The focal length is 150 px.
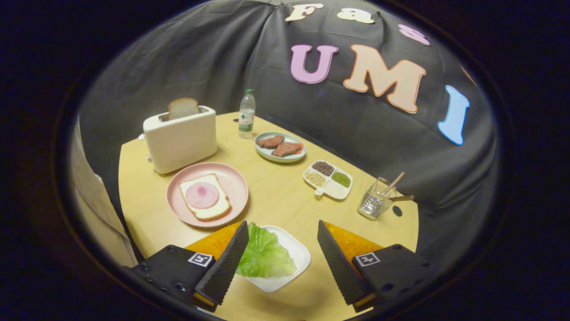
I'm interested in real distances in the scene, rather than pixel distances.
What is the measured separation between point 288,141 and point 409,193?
66.0cm

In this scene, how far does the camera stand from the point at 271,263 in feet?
0.669

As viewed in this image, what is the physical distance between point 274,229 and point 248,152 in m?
0.341

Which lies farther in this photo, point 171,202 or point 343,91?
point 343,91

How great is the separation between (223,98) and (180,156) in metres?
0.756

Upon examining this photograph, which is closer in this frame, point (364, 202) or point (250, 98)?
point (364, 202)

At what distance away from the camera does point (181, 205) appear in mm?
251

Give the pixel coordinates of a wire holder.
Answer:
(376, 203)

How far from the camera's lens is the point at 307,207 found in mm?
367

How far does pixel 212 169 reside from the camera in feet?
1.194

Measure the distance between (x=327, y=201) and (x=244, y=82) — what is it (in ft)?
3.292

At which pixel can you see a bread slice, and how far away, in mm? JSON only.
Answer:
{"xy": [205, 196], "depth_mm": 285}

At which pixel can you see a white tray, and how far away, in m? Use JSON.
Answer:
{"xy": [292, 249], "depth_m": 0.247}

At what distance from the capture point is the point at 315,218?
341mm

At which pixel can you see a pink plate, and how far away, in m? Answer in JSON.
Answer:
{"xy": [234, 182], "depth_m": 0.362}

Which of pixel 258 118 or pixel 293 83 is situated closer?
pixel 293 83

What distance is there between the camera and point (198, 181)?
31.3 cm

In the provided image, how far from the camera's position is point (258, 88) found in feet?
2.706

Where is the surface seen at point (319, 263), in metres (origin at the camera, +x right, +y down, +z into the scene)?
(0.064, 0.235, 0.235)

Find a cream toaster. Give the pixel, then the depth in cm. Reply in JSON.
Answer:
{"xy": [180, 140], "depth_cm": 29.6}

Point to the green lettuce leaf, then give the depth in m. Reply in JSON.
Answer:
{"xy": [264, 256], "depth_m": 0.213}

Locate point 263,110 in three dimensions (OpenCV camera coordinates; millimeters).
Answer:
(-164, -417, 887)

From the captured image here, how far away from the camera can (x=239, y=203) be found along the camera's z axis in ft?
1.032
